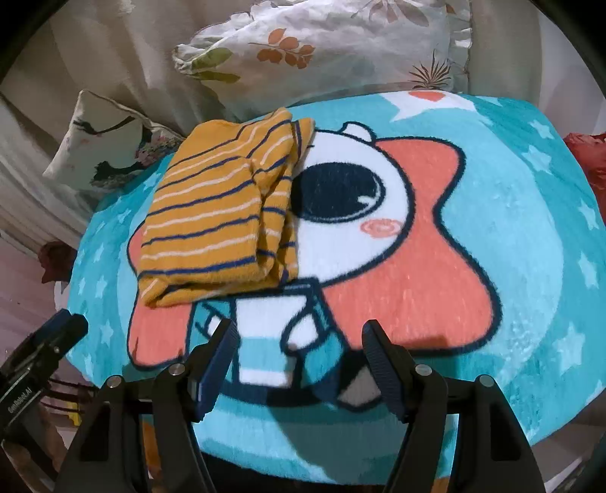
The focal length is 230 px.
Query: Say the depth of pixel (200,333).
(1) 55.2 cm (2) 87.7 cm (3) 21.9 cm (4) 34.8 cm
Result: (3) 21.9 cm
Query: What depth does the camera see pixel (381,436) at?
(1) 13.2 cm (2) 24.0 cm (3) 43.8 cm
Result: (1) 13.2 cm
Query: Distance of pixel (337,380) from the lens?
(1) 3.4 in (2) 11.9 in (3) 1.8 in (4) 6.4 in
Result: (4) 6.4 in
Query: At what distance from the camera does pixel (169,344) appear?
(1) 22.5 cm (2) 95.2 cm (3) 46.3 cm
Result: (1) 22.5 cm
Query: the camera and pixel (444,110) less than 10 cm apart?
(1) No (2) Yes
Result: (1) No
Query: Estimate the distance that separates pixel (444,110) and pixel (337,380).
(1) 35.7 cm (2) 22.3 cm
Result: (1) 35.7 cm
